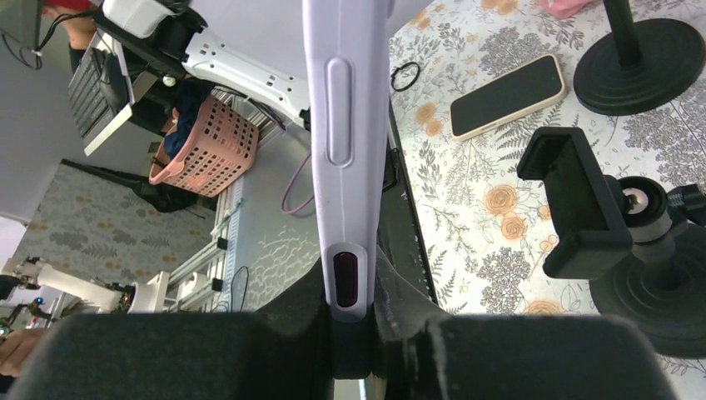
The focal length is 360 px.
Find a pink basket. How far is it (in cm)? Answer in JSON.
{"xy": [214, 158], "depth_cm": 89.9}
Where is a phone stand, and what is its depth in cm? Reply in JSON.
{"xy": [640, 66], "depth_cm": 37.1}
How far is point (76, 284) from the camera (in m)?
0.859
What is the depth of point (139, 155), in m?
2.226
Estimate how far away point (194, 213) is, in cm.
238.0
